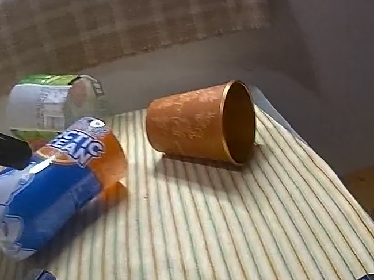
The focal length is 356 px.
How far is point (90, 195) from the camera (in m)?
0.274
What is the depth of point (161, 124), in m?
0.310
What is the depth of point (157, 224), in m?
0.265
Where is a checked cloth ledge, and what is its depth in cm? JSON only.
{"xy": [96, 22], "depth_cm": 40.4}
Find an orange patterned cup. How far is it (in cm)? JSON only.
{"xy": [202, 132], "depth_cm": 28.8}
